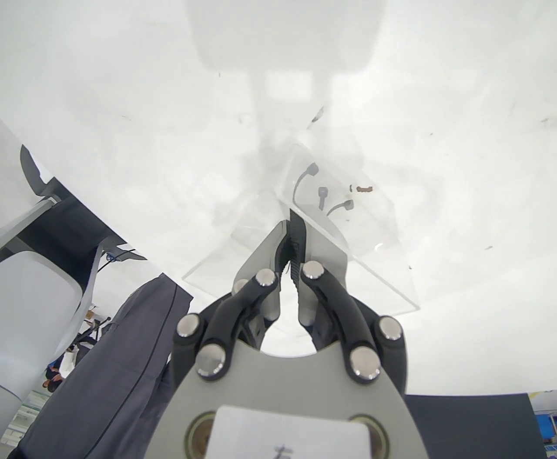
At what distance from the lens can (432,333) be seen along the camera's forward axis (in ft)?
0.655

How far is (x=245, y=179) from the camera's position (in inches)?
4.56

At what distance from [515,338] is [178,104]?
32.9cm

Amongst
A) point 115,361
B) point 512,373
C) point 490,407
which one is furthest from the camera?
point 115,361

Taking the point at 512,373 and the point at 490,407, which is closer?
the point at 512,373

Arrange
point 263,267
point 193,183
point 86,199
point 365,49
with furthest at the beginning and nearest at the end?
point 86,199
point 193,183
point 263,267
point 365,49

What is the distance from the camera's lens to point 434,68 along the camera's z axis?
7.2 cm

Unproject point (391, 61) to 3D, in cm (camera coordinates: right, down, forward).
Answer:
(3.7, -5.6, 7.3)

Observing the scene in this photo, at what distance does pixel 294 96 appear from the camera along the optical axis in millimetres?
85

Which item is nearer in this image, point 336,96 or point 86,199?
point 336,96

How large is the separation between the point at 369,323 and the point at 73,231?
89.8 cm

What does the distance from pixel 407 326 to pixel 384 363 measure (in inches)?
6.75

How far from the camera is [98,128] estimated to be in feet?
0.355

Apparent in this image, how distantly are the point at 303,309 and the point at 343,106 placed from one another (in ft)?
0.283

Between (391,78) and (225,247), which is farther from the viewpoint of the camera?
(225,247)

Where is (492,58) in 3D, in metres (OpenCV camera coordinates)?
(0.070, -0.055, 0.067)

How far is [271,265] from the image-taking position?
0.096 m

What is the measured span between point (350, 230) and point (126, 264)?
2.223 meters

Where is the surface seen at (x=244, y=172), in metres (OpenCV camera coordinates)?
(-0.022, -0.025, 0.113)

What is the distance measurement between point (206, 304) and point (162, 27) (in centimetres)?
25.3

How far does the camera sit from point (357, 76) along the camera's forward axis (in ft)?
0.255

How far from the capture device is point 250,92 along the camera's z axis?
8.7cm

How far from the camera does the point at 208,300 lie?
23.8 centimetres
